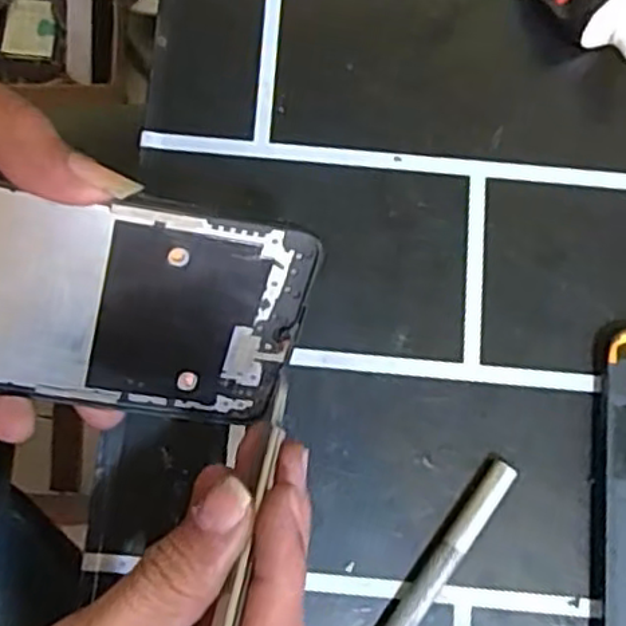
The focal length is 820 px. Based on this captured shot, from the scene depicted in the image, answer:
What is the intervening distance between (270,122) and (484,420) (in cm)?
12.4

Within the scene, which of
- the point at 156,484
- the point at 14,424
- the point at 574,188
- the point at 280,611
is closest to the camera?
the point at 280,611

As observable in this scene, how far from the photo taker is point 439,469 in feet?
0.90

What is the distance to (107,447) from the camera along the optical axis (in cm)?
26.2

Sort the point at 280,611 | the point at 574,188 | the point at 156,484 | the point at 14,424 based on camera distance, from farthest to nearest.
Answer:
the point at 574,188 → the point at 156,484 → the point at 14,424 → the point at 280,611

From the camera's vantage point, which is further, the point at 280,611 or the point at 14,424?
the point at 14,424

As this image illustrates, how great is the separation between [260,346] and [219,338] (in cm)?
1.3

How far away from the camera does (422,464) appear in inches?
10.76

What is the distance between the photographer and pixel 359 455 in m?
0.27

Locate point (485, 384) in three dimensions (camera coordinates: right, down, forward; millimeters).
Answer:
(56, 23, 278)

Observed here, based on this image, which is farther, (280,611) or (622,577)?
(622,577)

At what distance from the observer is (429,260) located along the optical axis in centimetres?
28.5

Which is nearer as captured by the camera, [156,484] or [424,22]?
[156,484]

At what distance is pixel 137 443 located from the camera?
264mm

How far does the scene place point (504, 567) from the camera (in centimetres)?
27.1

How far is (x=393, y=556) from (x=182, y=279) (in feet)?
0.37

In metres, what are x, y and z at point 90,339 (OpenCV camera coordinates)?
(-0.066, 0.008, 0.240)

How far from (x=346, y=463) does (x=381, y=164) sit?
0.10m

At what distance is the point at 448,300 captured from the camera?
283mm

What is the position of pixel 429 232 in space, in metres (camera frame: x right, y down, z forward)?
(0.039, -0.028, 0.285)

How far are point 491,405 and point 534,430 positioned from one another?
16 millimetres

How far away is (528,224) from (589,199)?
0.02m

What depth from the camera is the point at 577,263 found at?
0.29m
